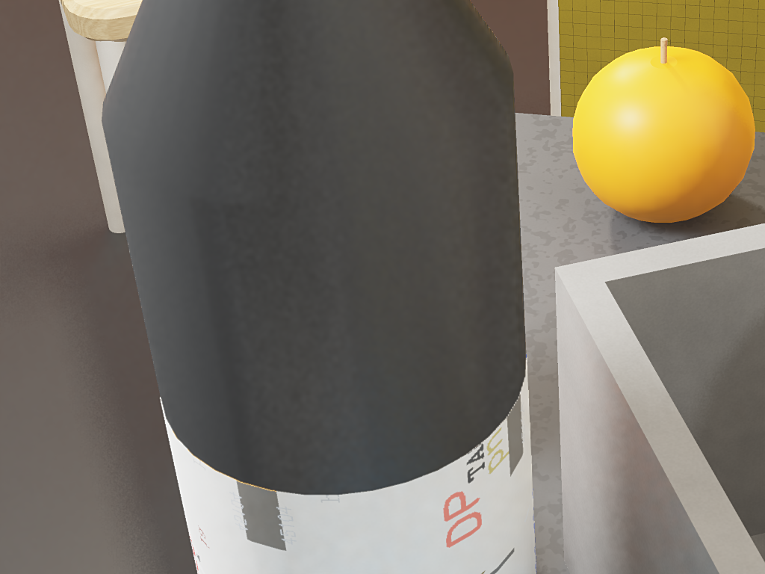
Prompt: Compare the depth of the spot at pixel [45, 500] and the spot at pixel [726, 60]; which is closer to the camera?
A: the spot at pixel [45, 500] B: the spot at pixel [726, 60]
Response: B

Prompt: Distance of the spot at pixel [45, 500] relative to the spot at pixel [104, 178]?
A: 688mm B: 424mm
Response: B

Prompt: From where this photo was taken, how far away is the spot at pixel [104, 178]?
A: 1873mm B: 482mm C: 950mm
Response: A

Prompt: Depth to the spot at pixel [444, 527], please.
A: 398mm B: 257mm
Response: A

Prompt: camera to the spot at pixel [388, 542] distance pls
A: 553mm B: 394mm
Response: B

